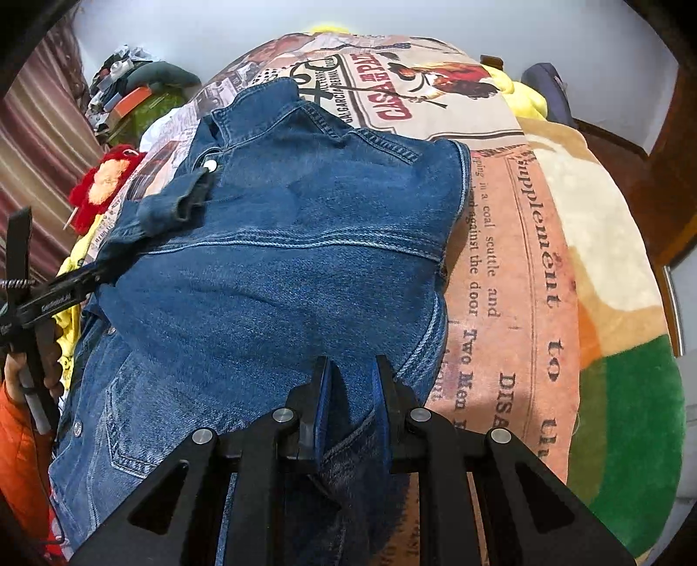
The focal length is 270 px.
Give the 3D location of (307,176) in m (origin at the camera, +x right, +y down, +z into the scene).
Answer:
(-0.035, -0.095, 0.200)

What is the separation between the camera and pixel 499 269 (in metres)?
0.149

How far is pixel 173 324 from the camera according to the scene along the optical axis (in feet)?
0.462

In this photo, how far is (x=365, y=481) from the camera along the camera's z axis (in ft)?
0.324

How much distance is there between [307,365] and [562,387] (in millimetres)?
139

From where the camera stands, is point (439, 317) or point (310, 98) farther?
point (310, 98)

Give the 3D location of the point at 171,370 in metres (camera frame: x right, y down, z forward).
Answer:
(-0.106, 0.045, 0.127)

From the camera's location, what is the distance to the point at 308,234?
5.97 inches

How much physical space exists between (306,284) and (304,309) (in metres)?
0.013

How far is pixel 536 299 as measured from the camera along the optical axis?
133mm

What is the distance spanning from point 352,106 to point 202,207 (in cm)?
20.2

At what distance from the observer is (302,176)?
0.666ft

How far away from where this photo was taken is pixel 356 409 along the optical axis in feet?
0.363

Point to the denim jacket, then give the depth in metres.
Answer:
[279,270], 0.141 metres

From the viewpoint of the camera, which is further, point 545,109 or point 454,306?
point 545,109

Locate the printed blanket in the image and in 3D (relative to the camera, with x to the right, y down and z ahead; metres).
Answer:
(514, 270), at (0.103, -0.015, 0.146)

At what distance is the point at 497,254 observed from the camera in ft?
0.505

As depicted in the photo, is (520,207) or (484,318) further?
(520,207)

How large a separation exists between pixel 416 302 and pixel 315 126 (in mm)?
201
